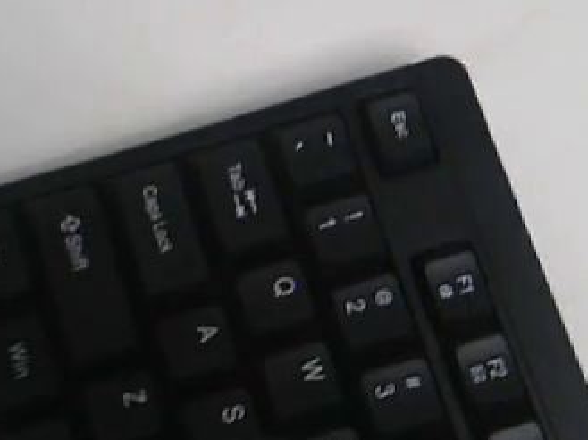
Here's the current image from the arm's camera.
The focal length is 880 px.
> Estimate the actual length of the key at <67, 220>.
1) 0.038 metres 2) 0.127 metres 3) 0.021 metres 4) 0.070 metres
1
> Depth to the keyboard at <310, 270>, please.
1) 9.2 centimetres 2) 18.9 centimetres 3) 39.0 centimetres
2
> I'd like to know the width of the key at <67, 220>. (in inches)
0.6 inches
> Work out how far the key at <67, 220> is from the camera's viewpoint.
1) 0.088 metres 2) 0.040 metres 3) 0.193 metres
3
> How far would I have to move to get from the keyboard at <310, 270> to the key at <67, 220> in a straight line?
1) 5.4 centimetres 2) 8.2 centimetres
1
